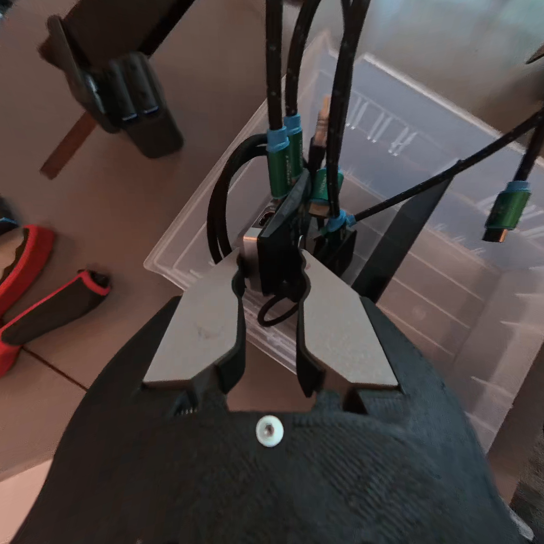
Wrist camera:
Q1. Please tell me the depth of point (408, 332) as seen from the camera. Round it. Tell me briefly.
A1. It's roughly 24 centimeters from the lens.

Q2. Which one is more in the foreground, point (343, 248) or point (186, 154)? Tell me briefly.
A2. Point (343, 248) is closest.

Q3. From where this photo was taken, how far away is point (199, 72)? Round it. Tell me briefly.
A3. That's 27 centimeters.

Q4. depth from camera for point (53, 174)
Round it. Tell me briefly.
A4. It's 25 centimeters away.

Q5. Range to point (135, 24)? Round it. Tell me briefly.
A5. The camera is 28 centimeters from point (135, 24).

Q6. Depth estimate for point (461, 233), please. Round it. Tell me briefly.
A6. I'd say 24 centimeters.

